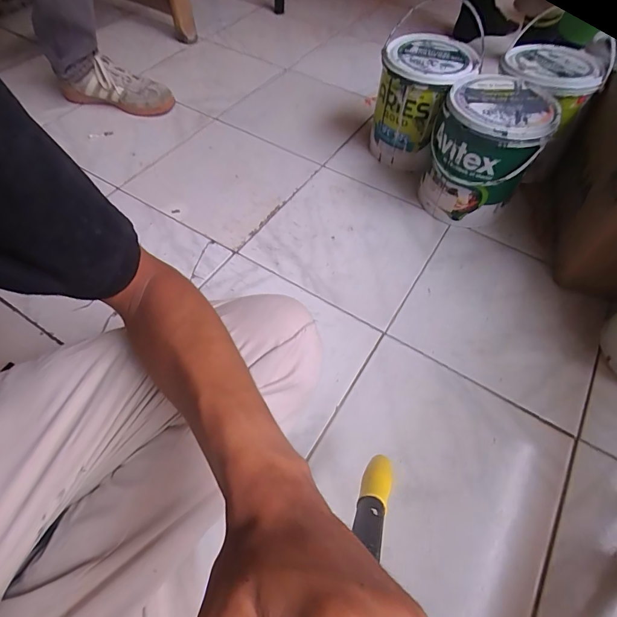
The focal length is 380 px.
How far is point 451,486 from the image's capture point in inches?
19.14

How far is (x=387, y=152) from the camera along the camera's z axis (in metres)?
0.81

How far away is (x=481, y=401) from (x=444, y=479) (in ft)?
0.42

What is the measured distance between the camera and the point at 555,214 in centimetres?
73.5

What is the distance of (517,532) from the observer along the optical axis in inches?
18.20

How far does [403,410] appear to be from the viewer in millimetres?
532

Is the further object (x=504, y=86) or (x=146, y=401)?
(x=504, y=86)

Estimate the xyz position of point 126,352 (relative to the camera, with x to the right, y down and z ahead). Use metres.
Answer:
(-0.184, 0.044, 0.383)

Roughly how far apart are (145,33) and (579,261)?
1.36 meters

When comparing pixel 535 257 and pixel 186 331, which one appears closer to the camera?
pixel 186 331

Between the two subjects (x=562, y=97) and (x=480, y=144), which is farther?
(x=562, y=97)

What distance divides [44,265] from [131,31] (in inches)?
53.14

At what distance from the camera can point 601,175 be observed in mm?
625

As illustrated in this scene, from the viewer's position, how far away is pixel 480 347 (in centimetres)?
59.4

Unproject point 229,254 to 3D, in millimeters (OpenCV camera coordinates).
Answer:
(-143, -97, 686)

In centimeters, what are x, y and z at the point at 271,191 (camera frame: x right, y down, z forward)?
(-7.5, -23.7, 77.1)

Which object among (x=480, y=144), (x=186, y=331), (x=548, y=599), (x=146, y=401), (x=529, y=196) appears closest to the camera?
(x=186, y=331)

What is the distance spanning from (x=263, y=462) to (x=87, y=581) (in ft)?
0.82

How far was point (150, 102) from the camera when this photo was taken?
0.89 m

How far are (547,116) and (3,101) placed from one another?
0.71 metres

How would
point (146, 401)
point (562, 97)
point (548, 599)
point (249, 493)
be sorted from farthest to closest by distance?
point (562, 97) → point (548, 599) → point (146, 401) → point (249, 493)

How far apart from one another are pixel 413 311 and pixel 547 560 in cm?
36.1

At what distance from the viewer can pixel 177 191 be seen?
786 mm
